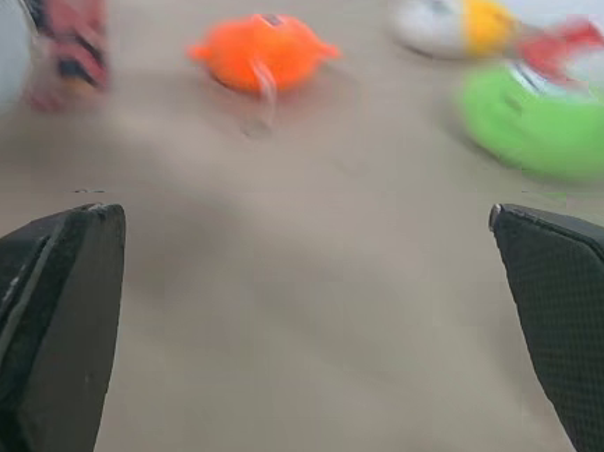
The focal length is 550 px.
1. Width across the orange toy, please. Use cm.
Approximately 5.3 cm.
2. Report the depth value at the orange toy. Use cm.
Approximately 38.4 cm.
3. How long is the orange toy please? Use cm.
Approximately 11.3 cm.
